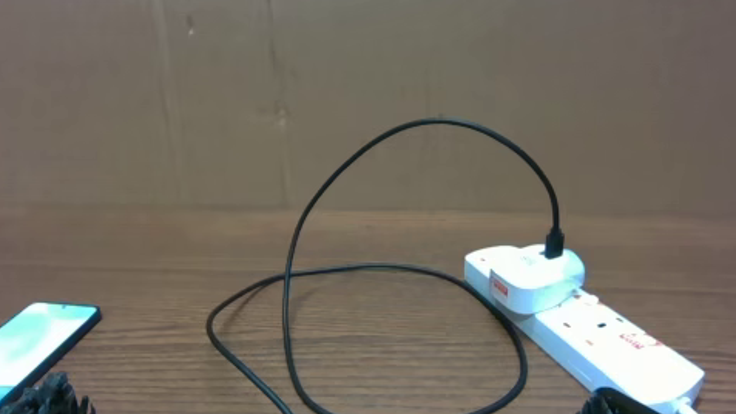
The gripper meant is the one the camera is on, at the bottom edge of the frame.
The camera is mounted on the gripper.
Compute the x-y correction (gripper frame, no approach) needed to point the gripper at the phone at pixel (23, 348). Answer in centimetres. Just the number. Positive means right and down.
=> -26.1, 18.6
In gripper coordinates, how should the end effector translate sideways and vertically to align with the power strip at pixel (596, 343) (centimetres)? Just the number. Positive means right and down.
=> 17.7, 14.8
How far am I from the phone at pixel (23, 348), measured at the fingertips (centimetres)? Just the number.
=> 40.9
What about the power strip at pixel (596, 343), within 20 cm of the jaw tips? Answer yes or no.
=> no
